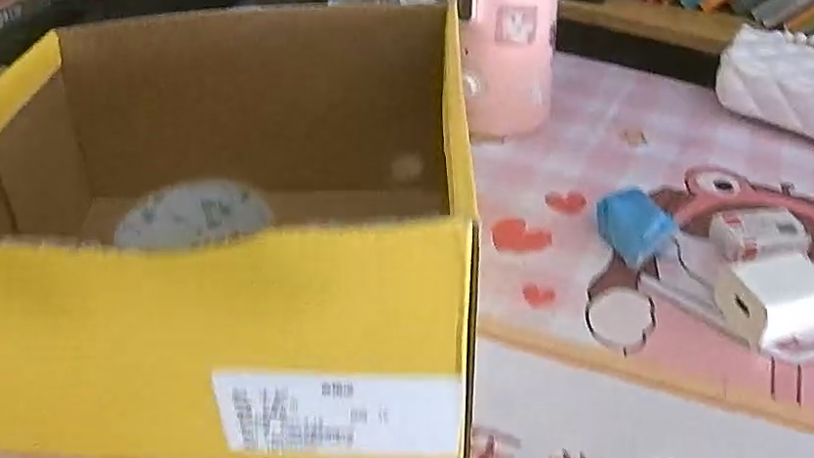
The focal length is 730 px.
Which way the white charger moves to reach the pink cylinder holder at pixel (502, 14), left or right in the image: left.
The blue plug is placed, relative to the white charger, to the left in this shot.
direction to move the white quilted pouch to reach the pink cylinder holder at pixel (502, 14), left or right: left
